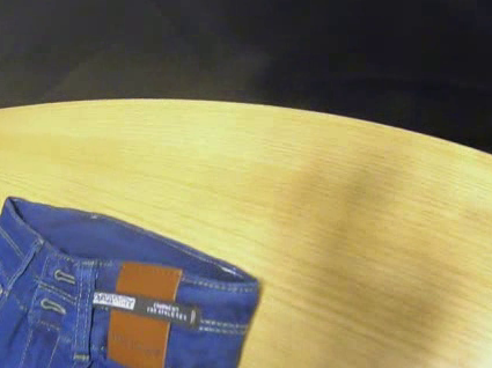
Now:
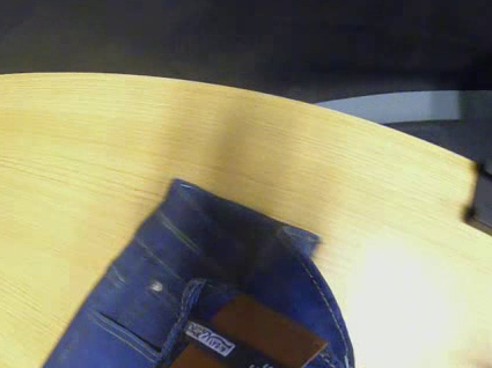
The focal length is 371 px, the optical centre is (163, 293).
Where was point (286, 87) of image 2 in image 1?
hidden
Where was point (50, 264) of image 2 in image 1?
out of view
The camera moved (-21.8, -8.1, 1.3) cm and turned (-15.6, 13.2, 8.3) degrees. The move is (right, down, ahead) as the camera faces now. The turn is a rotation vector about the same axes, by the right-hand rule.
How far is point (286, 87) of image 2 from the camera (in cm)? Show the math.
Same point in image 1: hidden, so can't triangulate
Estimated depth ≈ 80.3 cm
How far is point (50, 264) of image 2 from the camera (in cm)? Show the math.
Same point in image 1: out of view, so can't triangulate
Estimated depth ≈ 30.2 cm
